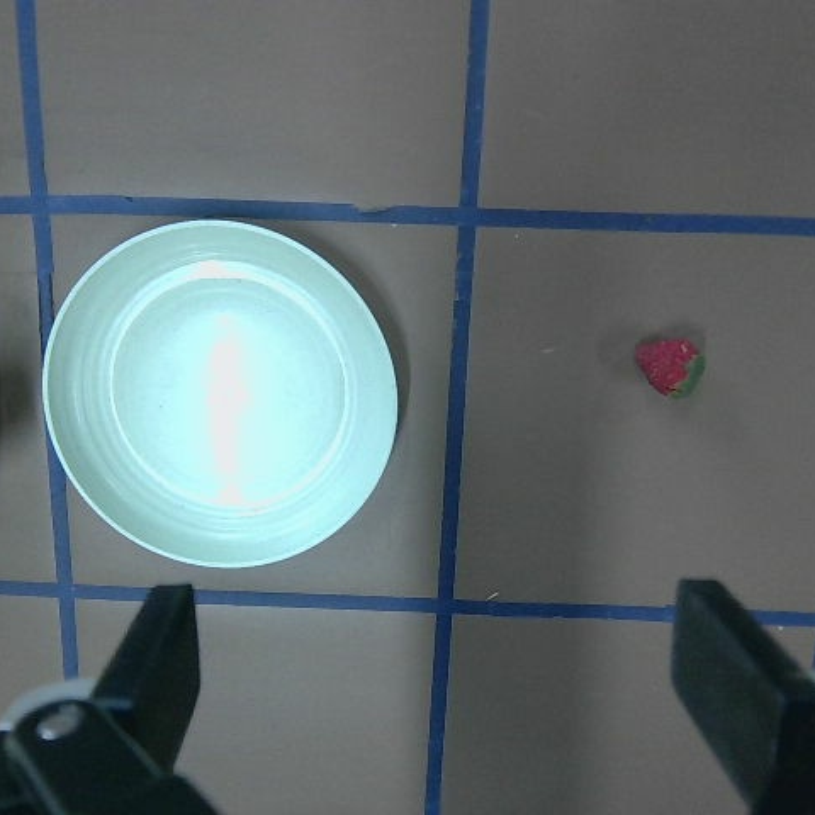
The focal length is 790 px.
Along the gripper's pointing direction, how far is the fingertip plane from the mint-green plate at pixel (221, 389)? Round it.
Depth-wise, along the approach, the mint-green plate lies in front of the fingers by 30 centimeters.
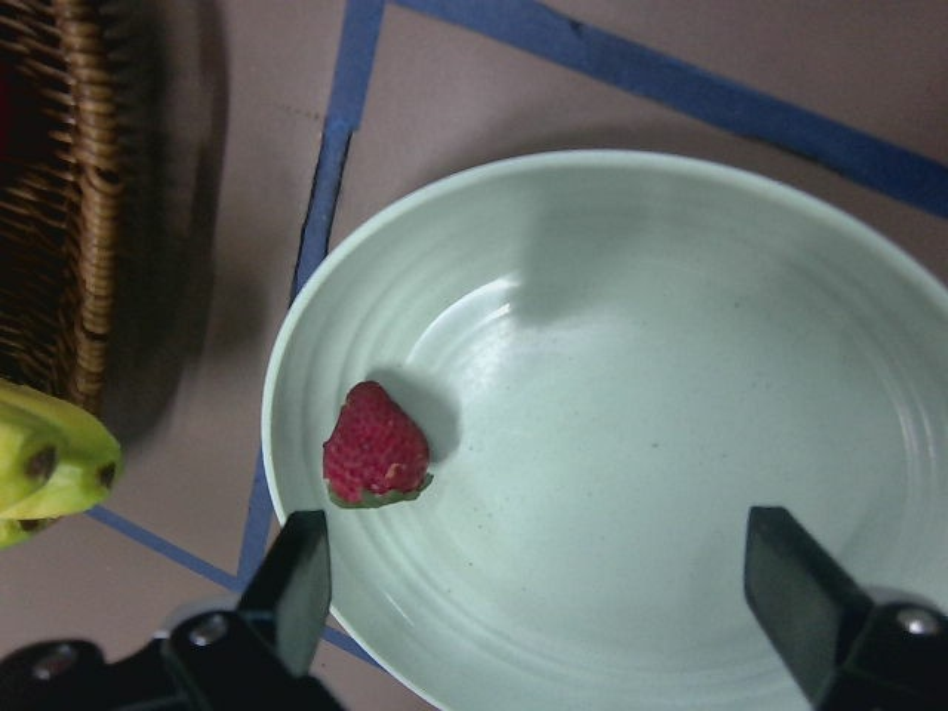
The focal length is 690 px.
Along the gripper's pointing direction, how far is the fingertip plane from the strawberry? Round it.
Depth-wise, along the approach, the strawberry lies in front of the fingers by 3 centimeters.
